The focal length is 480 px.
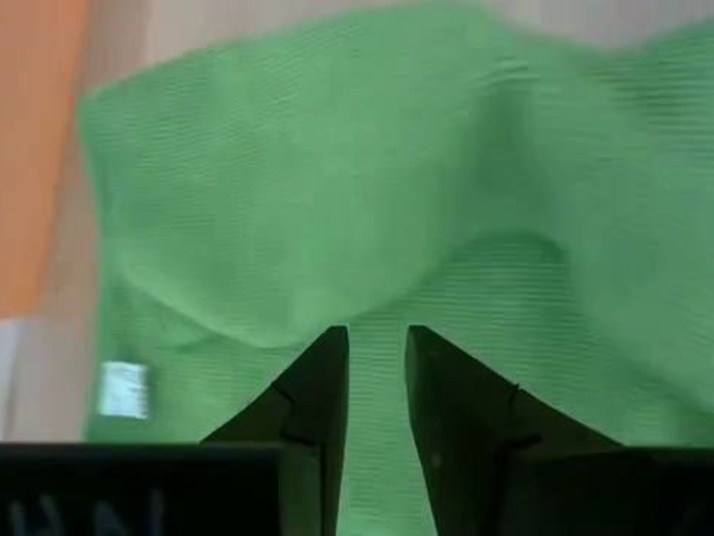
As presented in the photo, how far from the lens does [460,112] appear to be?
15.6 cm

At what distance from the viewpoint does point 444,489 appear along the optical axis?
0.252 feet

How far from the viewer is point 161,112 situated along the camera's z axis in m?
0.185

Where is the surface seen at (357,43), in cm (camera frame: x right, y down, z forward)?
(0.0, -7.7, 16.6)

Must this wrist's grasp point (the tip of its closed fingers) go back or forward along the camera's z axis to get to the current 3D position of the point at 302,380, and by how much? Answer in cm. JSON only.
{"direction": "back", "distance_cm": 3.2}

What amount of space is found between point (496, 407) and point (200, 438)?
0.147 m

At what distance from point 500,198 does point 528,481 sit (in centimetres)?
11.5

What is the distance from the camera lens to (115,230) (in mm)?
188

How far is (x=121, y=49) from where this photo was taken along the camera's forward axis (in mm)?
201

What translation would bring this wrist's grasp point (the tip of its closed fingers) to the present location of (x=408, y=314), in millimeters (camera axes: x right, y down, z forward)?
(13, -4, 54)

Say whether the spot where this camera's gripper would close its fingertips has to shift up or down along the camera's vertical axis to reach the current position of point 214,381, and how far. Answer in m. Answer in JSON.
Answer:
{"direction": "down", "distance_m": 0.023}

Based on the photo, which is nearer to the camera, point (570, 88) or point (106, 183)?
point (570, 88)

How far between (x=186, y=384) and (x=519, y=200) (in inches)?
5.46

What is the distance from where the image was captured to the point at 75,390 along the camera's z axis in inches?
8.02

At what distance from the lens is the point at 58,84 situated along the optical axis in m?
0.188

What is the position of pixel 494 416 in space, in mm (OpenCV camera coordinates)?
(19, 21, 68)

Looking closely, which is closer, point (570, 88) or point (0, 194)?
point (570, 88)

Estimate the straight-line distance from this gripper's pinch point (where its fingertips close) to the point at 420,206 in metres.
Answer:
0.067

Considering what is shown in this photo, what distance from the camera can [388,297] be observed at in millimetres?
165

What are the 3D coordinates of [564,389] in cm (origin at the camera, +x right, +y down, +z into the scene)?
(6.4, 3.8, 15.3)

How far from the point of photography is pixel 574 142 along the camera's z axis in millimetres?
153

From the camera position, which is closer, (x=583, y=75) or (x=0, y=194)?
(x=583, y=75)

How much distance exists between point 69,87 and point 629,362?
23.1 cm

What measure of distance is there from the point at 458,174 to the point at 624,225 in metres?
0.052

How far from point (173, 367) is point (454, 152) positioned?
5.18 inches
